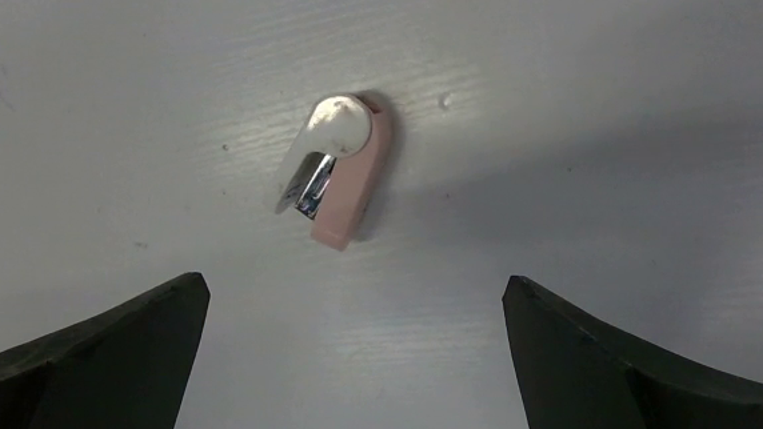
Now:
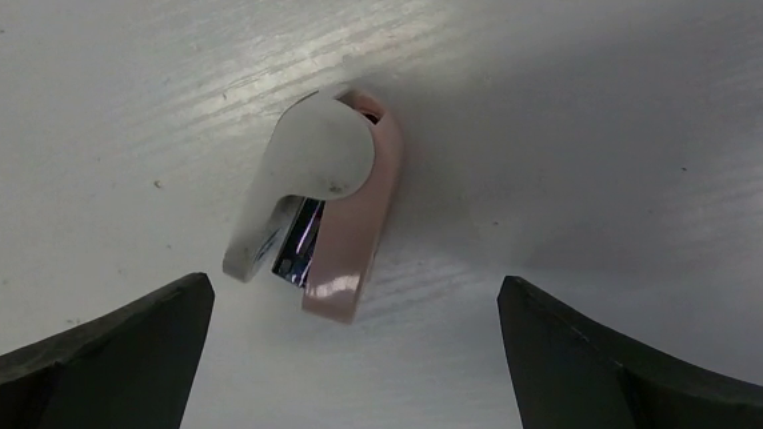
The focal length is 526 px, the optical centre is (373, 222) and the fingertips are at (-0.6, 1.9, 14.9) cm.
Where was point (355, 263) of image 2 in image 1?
[351, 208]
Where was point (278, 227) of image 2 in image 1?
[303, 174]
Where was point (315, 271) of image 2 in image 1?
[322, 210]
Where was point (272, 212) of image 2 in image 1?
[301, 163]
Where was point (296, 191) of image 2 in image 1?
[319, 149]
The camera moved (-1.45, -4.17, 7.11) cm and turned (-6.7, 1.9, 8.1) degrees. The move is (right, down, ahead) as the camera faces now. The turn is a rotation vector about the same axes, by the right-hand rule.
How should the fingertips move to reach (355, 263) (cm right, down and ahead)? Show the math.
Match in image 1: (351, 208)
Lens distortion: small
With the camera's turn undone = (351, 208) rotated by (6.7, -1.9, -8.1) degrees = (327, 151)
Shift in y = 151 - 263 = -112 px
Pixels from centre = 151 - 222 = -71 px
Depth = (focal length * move down - pixels from centre * move ahead) / shift = (526 * (-4.17) - (-71) * 7.11) / (-112) = (-2193.42 - (-504.81)) / (-112) = -1688.61 / (-112) = 15.1 cm
Right of the camera = (x - centre x) * depth / focal length = (355 - 373) * 15.1 / 526 = -0.5 cm
Down from the camera = (y - centre y) * depth / focal length = (263 - 222) * 15.1 / 526 = 1.2 cm
From the fingertips = (right, down, depth) - fingertips = (-0.5, 1.2, 15.1) - (-0.6, 1.9, 14.9) = (0.1, -0.7, 0.2) cm
Is that point where the fingertips would close? maybe
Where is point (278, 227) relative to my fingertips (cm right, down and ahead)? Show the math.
Match in image 1: (303, 174)
Lens distortion: small
With the camera's turn undone = (303, 174) rotated by (6.7, -1.9, -8.1) degrees = (273, 123)
Shift in y = 123 - 227 = -104 px
Pixels from centre = 123 - 222 = -99 px
Depth = (focal length * move down - pixels from centre * move ahead) / shift = (526 * (-4.17) - (-99) * 7.11) / (-104) = (-2193.42 - (-703.89)) / (-104) = -1489.53 / (-104) = 14.3 cm
Right of the camera = (x - centre x) * depth / focal length = (278 - 373) * 14.3 / 526 = -2.6 cm
Down from the camera = (y - centre y) * depth / focal length = (227 - 222) * 14.3 / 526 = 0.1 cm
From the fingertips = (right, down, depth) - fingertips = (-2.6, 0.1, 14.3) - (-0.6, 1.9, 14.9) = (-2.0, -1.8, -0.6) cm
Is that point where the fingertips would close? maybe
